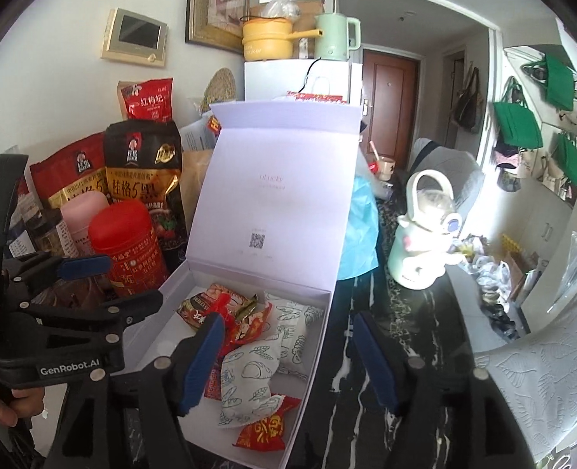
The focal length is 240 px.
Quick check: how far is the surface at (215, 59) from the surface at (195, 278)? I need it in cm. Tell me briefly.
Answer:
Estimated: 90.3 centimetres.
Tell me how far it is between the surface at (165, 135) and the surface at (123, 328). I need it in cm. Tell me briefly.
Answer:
Best guess: 29.0 centimetres.
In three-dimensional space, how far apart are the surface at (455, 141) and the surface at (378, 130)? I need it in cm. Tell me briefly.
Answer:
Best guess: 165.4 centimetres.
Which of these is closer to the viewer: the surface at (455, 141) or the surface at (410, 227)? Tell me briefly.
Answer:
The surface at (410, 227), I think.
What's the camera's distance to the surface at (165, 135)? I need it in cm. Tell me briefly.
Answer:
29.7 centimetres or so.
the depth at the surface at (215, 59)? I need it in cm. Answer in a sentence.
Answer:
It's roughly 75.7 centimetres from the lens.
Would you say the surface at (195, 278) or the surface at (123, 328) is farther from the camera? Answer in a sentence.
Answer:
The surface at (195, 278) is deeper.
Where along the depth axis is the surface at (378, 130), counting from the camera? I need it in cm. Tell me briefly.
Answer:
Somewhere near 343.0 centimetres.
